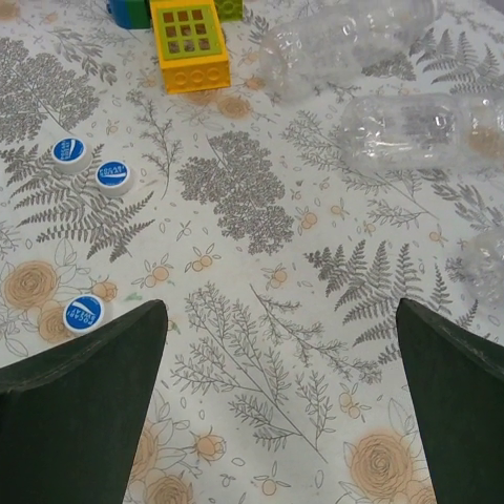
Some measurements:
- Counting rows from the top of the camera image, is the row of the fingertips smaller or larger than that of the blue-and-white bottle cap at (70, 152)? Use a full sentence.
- The row number is larger for the fingertips.
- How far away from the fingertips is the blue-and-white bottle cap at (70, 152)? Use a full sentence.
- Measured from the fingertips, the blue-and-white bottle cap at (70, 152) is 0.291 m away.
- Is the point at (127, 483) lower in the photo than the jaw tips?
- Yes.
